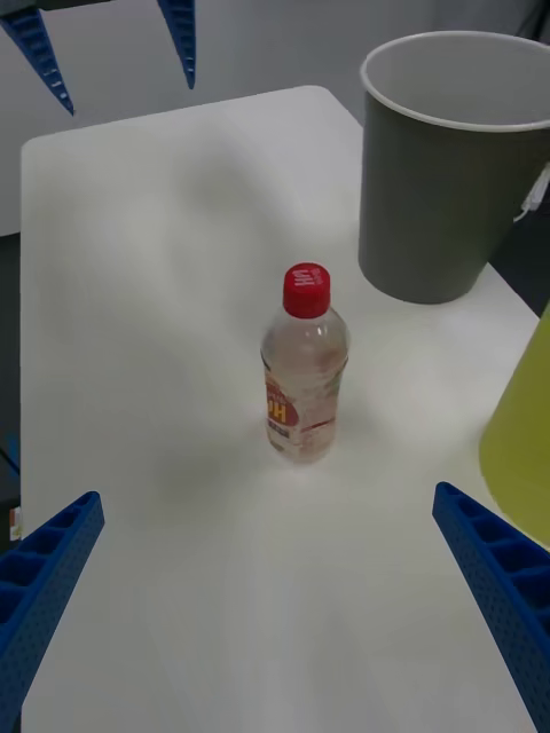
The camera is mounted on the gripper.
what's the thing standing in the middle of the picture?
it's a small clear plastic bottle with a label and a screw cap.
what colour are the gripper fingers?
blue
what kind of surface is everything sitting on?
a plain white tabletop with rounded corners
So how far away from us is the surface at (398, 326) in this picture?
0.536 meters, roughly.
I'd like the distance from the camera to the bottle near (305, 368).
The bottle near (305, 368) sits about 0.318 meters away.
